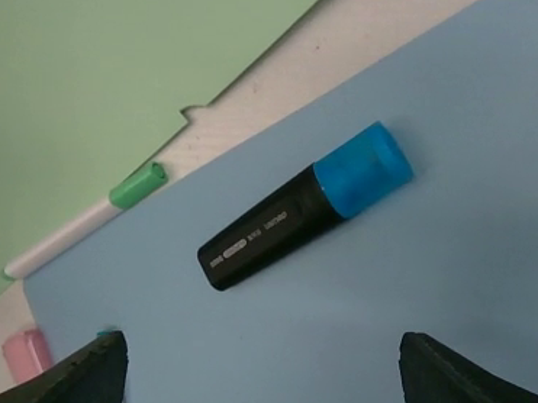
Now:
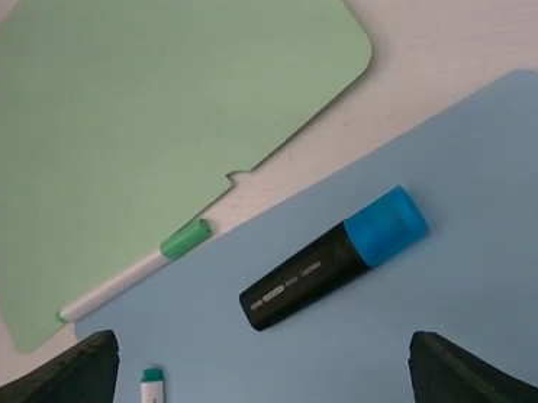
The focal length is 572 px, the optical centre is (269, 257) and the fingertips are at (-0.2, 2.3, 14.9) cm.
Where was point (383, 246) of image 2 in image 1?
[359, 194]
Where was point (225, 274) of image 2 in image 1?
[182, 226]
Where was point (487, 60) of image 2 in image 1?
out of view
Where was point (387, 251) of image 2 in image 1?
[365, 199]
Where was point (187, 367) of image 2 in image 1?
[145, 330]
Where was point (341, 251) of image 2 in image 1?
[310, 200]
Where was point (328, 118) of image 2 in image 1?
[296, 39]
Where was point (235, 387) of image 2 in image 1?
[197, 353]
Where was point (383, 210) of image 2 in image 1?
[359, 152]
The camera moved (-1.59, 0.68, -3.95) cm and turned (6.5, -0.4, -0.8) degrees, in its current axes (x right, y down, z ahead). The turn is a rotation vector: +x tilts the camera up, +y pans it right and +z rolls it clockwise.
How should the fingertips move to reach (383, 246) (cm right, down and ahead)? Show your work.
Match in image 1: (359, 194)
Lens distortion: small
With the camera's turn undone = (359, 194) rotated by (-6.5, 0.4, 0.8) degrees = (363, 260)
Disparity in x = 363 − 383 = -20 px
Pixels from centre = 363 − 269 = 94 px
Depth = (focal length × move right − pixels from centre × move ahead) / disparity = (572 × (-1.59) − 94 × (-3.95)) / (-20) = (-909.48 − (-371.3)) / (-20) = -538.18 / (-20) = 26.9 cm
Right of the camera = (x − centre x) × depth / focal length = (383 − 269) × 26.9 / 572 = 5.4 cm
Down from the camera = (y − centre y) × depth / focal length = (246 − 257) × 26.9 / 572 = -0.5 cm
From the fingertips = (right, down, depth) − fingertips = (5.4, -0.5, 26.9) − (-0.2, 2.3, 14.9) = (5.6, -2.8, 12.0) cm
Between the fingers? no
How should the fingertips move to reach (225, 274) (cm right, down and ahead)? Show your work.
Match in image 1: (182, 226)
Lens distortion: small
With the camera's turn undone = (182, 226) rotated by (-6.5, 0.4, 0.8) degrees = (186, 290)
Disparity in x = 186 − 225 = -39 px
Pixels from centre = 186 − 269 = -83 px
Depth = (focal length × move right − pixels from centre × move ahead) / disparity = (572 × (-1.59) − (-83) × (-3.95)) / (-39) = (-909.48 − 327.85) / (-39) = -1237.33 / (-39) = 31.7 cm
Right of the camera = (x − centre x) × depth / focal length = (225 − 269) × 31.7 / 572 = -2.4 cm
Down from the camera = (y − centre y) × depth / focal length = (274 − 257) × 31.7 / 572 = 0.9 cm
From the fingertips = (right, down, depth) − fingertips = (-2.4, 0.9, 31.7) − (-0.2, 2.3, 14.9) = (-2.2, -1.4, 16.8) cm
Between the fingers? no
